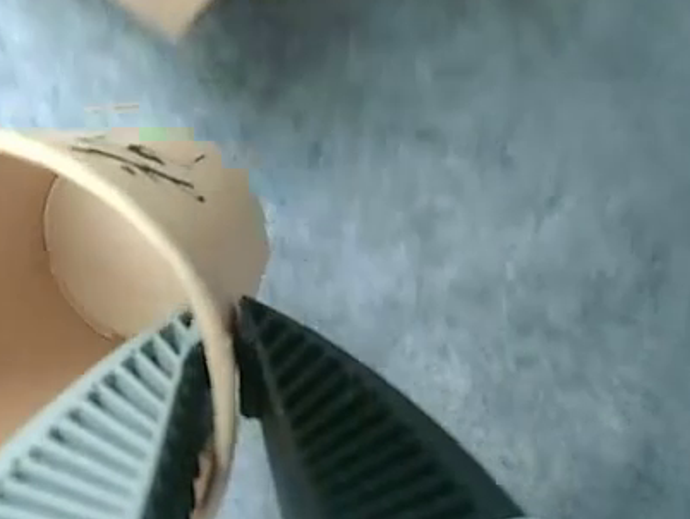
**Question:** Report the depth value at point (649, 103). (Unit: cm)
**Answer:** Approximately 22.7 centimeters.

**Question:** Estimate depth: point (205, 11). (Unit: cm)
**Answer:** Close to 21.3 centimeters.

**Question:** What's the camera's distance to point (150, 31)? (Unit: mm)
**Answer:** The depth is 215 millimeters.

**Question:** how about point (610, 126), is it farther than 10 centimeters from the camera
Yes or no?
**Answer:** yes

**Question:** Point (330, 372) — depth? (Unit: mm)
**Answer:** It's roughly 112 millimeters from the lens.

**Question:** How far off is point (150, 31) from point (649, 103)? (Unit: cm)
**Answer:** Roughly 14.3 centimeters in a straight line.

